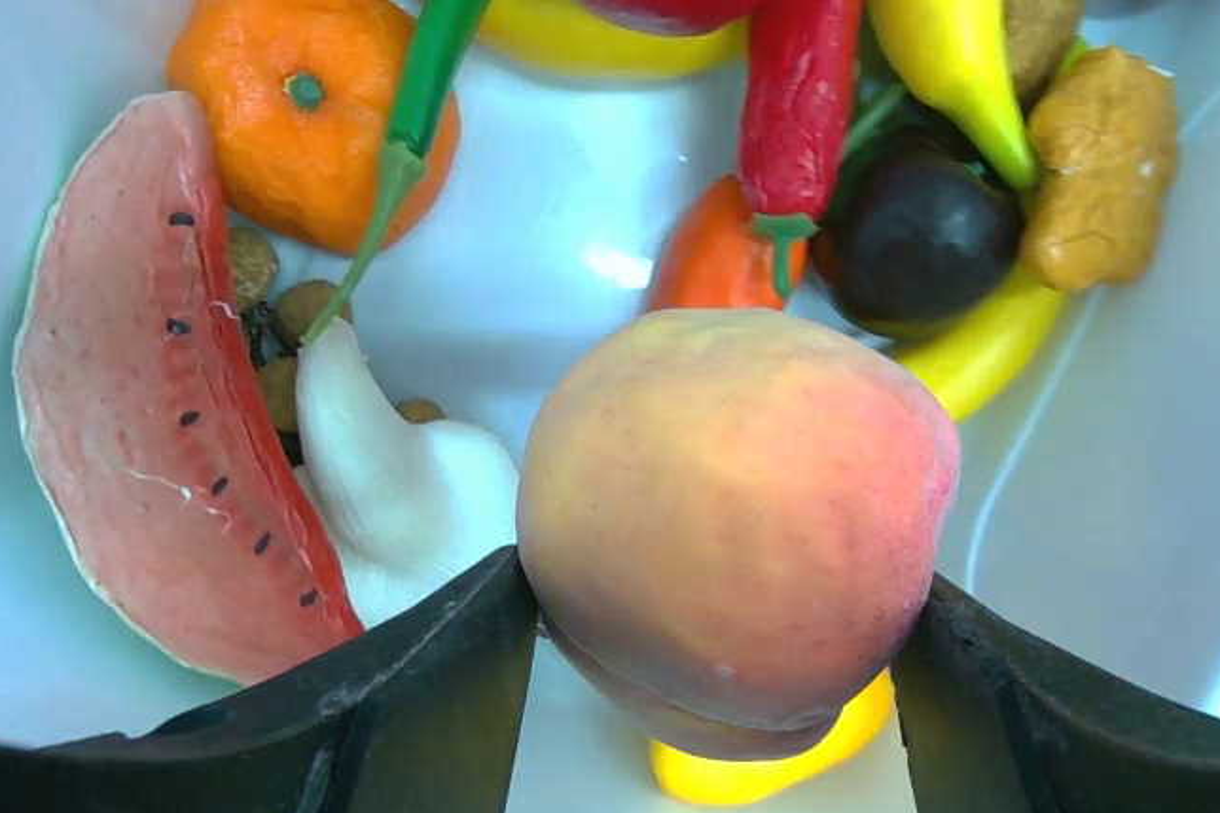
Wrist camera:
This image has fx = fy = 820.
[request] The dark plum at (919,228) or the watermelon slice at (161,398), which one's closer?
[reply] The watermelon slice, I think.
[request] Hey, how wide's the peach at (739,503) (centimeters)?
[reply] 6.0 cm
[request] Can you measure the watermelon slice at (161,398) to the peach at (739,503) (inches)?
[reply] ~6.5 in
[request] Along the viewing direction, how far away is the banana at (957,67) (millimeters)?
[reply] The depth is 219 mm.
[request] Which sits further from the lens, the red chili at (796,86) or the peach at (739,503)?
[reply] That's the red chili.
